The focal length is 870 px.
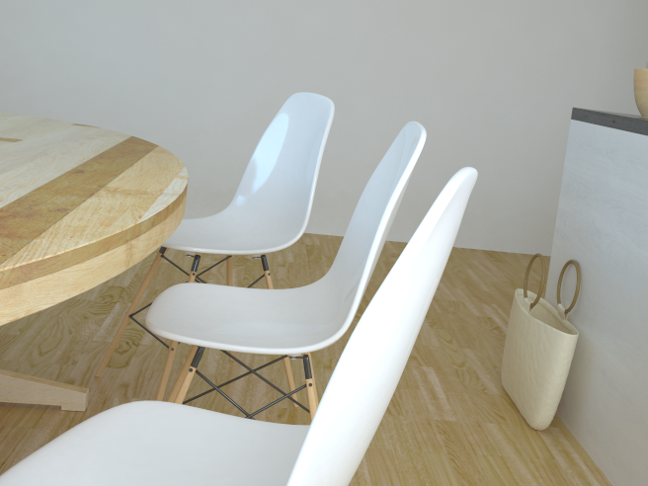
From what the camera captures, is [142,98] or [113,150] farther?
[142,98]

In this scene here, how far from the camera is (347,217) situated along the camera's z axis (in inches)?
202

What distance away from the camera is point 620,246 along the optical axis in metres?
2.34

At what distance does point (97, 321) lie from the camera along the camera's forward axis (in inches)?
125

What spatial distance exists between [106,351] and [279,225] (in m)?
0.75

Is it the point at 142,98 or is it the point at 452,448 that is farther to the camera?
the point at 142,98

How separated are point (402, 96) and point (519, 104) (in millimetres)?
697

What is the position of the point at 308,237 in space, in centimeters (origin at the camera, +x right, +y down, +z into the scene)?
(-9, -3, 501)

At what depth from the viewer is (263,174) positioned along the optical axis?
107 inches

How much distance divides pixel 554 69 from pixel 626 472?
327 centimetres

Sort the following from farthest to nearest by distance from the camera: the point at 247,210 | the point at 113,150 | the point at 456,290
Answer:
the point at 456,290
the point at 247,210
the point at 113,150

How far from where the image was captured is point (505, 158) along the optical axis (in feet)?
16.7

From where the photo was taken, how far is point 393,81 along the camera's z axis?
4.97 m

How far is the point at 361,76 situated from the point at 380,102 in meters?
0.19

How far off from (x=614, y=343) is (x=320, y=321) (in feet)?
3.06

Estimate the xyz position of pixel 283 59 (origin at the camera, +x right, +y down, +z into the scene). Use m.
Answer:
(-0.23, -1.04, 4.91)

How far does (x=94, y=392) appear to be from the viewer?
2566 millimetres

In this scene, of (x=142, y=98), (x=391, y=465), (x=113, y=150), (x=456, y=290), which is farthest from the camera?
(x=142, y=98)

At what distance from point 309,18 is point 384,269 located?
4.97 ft

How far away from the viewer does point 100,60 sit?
487 centimetres

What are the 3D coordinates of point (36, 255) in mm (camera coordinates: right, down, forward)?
(-345, 13, 1090)

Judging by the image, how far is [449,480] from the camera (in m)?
2.23

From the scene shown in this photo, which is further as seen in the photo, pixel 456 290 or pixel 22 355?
pixel 456 290
